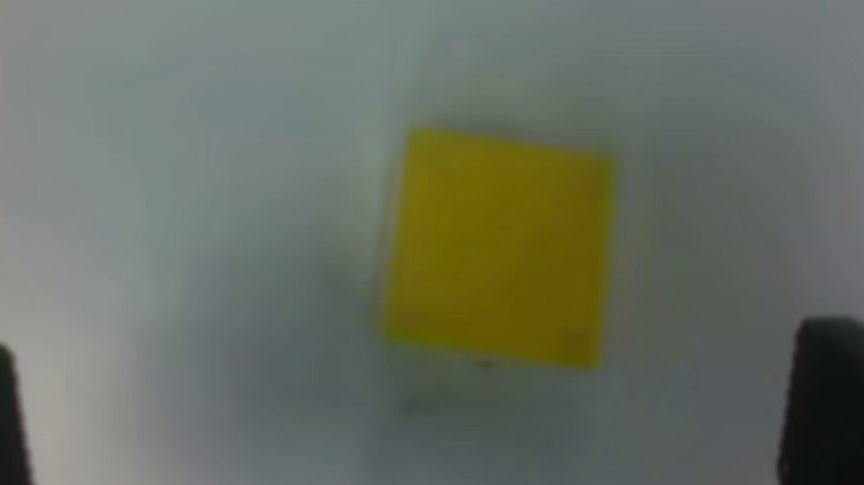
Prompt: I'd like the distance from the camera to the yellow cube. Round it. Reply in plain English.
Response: The distance from the camera to the yellow cube is 8 inches.

